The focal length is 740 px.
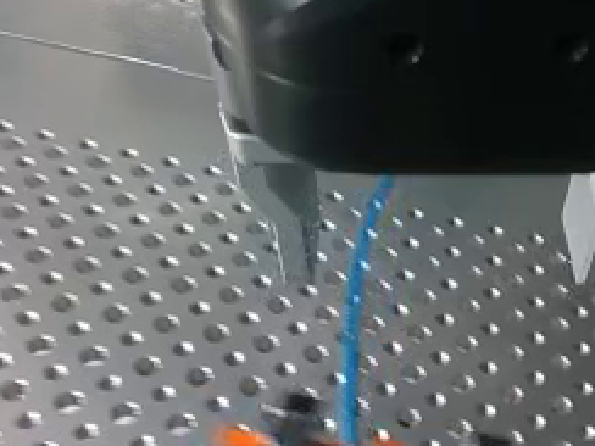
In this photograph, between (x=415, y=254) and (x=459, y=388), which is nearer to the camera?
(x=459, y=388)

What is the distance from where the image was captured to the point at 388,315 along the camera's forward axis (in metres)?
0.309

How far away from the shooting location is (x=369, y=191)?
0.361 meters

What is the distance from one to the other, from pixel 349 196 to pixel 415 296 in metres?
0.064

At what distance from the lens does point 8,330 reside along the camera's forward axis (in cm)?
29.4

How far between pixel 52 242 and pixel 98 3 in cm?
18.5

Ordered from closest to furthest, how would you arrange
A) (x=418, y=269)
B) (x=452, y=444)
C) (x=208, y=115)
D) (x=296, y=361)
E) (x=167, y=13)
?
(x=452, y=444), (x=296, y=361), (x=418, y=269), (x=208, y=115), (x=167, y=13)

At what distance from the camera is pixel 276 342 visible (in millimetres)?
298

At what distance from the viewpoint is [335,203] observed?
0.353 metres

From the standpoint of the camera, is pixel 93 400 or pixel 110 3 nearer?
pixel 93 400

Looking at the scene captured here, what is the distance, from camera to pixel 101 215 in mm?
338

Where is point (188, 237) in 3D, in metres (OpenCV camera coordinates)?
(-0.047, 0.006, 0.332)

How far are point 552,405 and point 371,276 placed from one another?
9.3 centimetres

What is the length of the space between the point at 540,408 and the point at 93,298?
0.182m

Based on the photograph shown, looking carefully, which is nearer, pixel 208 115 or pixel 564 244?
pixel 564 244

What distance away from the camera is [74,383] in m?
0.280

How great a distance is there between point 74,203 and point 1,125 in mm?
66

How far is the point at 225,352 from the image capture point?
0.960 feet

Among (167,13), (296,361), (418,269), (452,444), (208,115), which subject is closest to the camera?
(452,444)

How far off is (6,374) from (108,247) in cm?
6.7

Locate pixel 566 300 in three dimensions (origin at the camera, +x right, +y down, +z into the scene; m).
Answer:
(0.120, 0.035, 0.320)

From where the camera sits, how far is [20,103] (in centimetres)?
38.5

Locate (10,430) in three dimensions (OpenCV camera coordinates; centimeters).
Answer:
(-9.7, 7.1, 26.7)
